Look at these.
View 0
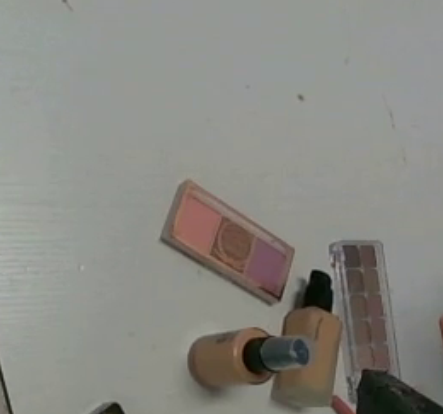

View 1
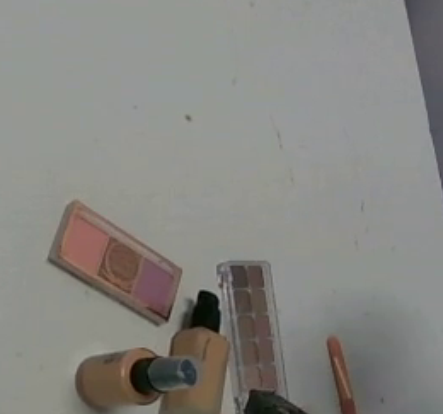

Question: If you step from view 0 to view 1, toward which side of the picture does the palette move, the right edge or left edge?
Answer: left edge

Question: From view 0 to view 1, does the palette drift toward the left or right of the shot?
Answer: left

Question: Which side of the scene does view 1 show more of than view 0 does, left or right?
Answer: right

